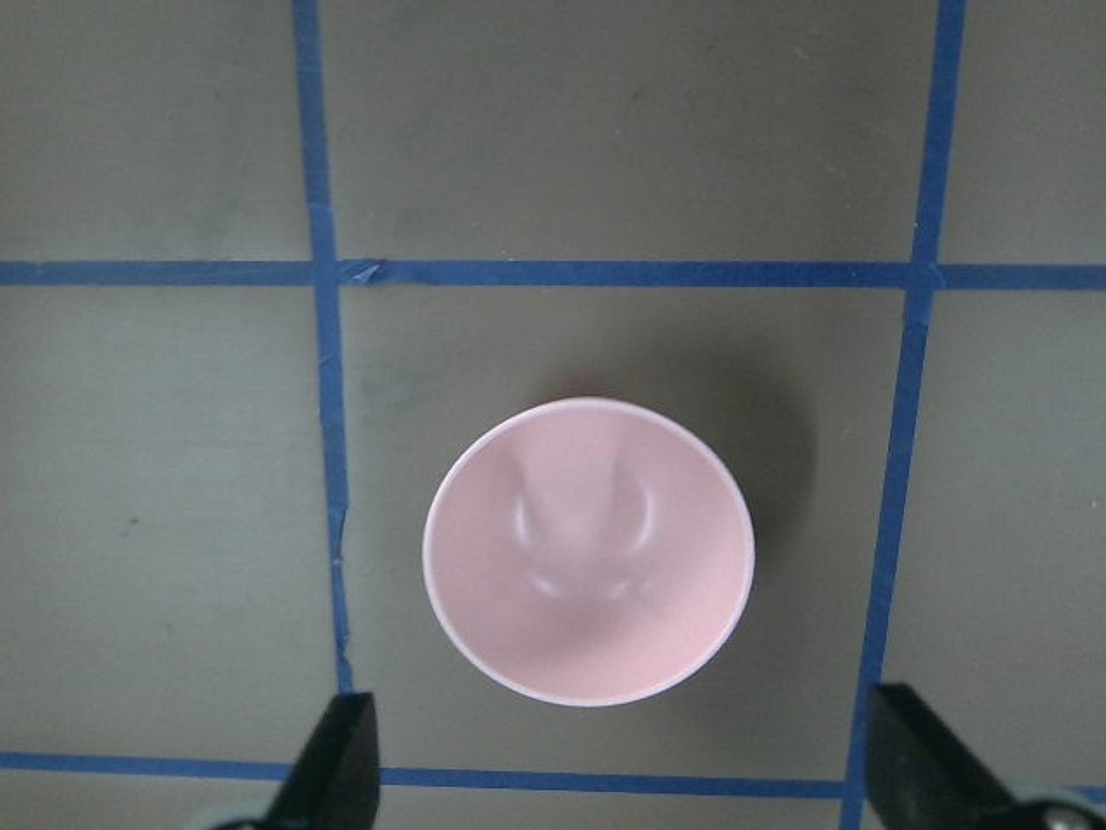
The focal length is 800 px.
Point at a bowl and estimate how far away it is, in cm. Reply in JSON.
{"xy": [590, 535], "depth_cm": 33.8}
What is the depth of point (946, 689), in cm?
35.6
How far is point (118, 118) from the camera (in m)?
0.31
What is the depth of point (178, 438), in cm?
33.9
